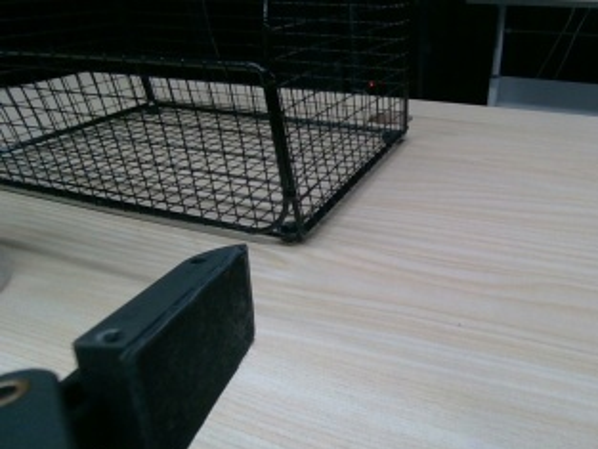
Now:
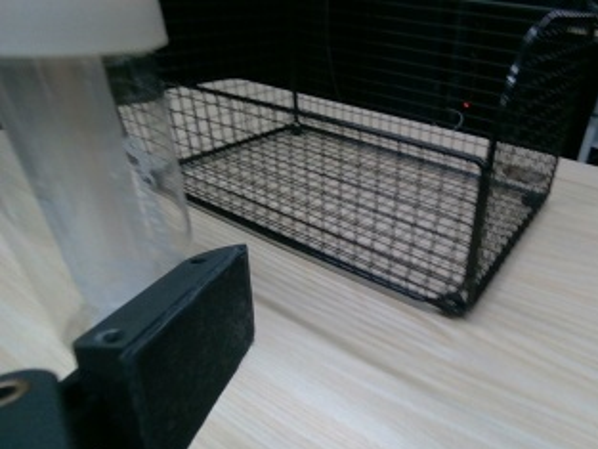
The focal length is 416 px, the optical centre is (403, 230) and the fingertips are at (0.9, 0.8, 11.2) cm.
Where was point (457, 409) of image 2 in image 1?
[282, 319]
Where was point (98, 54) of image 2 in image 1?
out of view
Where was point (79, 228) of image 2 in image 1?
out of view
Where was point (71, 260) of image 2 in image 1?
out of view
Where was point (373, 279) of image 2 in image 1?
[209, 224]
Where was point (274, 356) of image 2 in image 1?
[88, 309]
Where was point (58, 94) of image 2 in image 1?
out of view
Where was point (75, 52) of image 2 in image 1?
out of view
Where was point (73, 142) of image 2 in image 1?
out of view
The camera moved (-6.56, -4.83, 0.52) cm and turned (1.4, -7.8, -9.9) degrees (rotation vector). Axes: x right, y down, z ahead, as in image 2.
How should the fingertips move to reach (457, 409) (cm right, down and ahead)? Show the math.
Match in image 1: (282, 319)
Lens distortion: small
With the camera's turn undone = (282, 319) rotated by (-1.4, 7.8, 9.9) degrees = (327, 310)
Parallax in x = 327 - 457 = -130 px
Pixels from centre = 327 - 403 = -76 px
Depth = (focal length × move right - pixels from centre × move ahead) / parallax = (416 × (-6.56) - (-76) × 0.52) / (-130) = (-2728.96 - (-39.52)) / (-130) = -2689.44 / (-130) = 20.7 cm
Right of the camera = (x - centre x) × depth / focal length = (457 - 403) × 20.7 / 416 = 2.7 cm
Down from the camera = (y - centre y) × depth / focal length = (409 - 230) × 20.7 / 416 = 8.9 cm
From the fingertips = (right, down, depth) - fingertips = (2.7, 8.9, 20.7) - (0.9, 0.8, 11.2) = (1.8, 8.1, 9.5) cm
Between the fingers? no
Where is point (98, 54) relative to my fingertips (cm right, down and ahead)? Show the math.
Match in image 1: out of view, so can't triangulate
Depth by eye ≈ 14.4 cm
Right of the camera ≈ -10.7 cm
Down from the camera ≈ -6.2 cm
From the fingertips = (right, down, depth) - fingertips = (-10.7, -6.2, 14.4) - (0.9, 0.8, 11.2) = (-11.6, -7.0, 3.2) cm
Between the fingers? no
